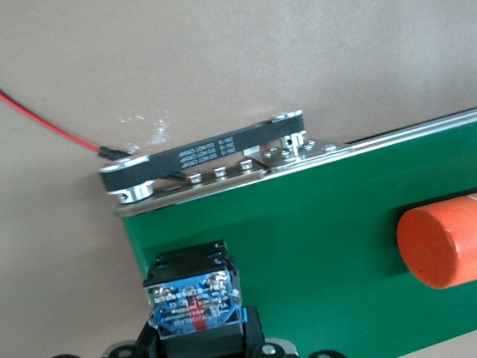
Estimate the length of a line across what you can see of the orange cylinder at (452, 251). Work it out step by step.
Physical span ≈ 4.4 cm
Opposite edges: (440, 202), (460, 283)
Apparent span = √((460 - 440)² + (283 - 202)²) = 83 px
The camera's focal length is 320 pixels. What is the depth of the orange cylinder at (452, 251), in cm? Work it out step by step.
Distance from the camera = focal length · physical span / apparent span = 320 · 4.4 / 83 = 17.0 cm
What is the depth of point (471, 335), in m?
0.33
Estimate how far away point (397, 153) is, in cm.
18.2
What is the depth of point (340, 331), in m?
0.21
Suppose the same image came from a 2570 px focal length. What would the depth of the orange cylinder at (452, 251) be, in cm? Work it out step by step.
Distance from the camera = focal length · physical span / apparent span = 2570 · 4.4 / 83 = 136.2 cm
